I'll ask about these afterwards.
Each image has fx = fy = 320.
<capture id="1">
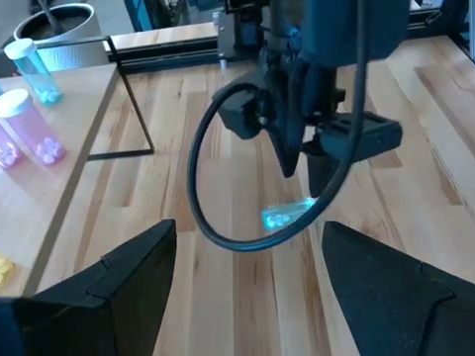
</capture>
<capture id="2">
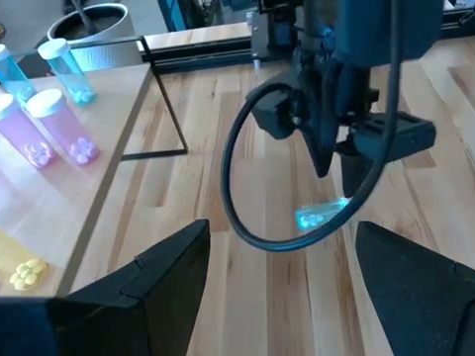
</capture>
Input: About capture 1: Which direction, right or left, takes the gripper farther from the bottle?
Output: right
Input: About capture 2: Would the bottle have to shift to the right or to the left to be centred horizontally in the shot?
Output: right
